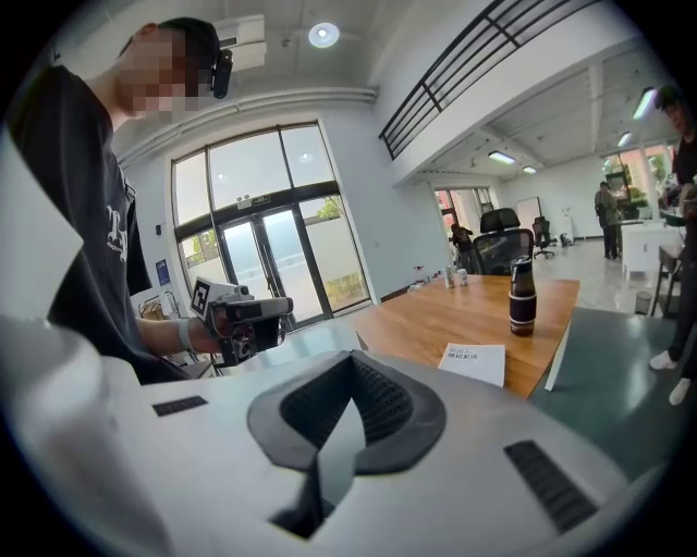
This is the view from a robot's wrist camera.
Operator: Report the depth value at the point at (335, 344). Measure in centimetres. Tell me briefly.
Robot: In camera coordinates, the point at (335, 344) has a depth of 232.4 centimetres.
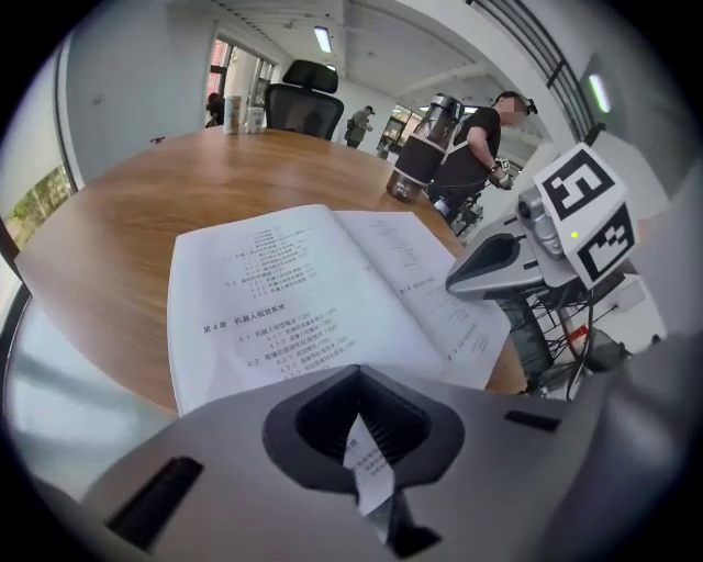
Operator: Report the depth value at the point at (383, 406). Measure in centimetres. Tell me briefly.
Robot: In camera coordinates, the point at (383, 406) has a depth of 7.2 centimetres.
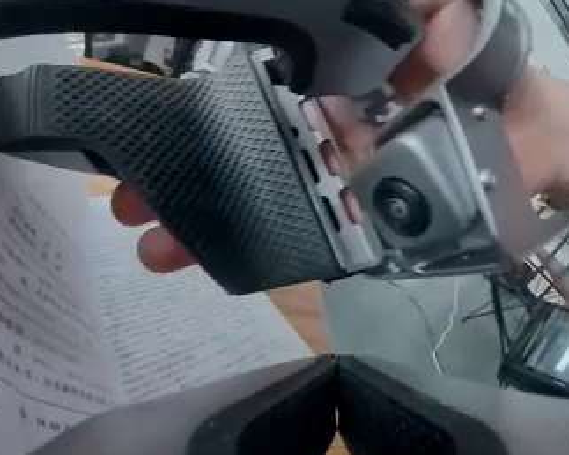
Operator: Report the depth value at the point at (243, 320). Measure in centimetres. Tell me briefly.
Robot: In camera coordinates, the point at (243, 320) has a depth of 20.0 centimetres.
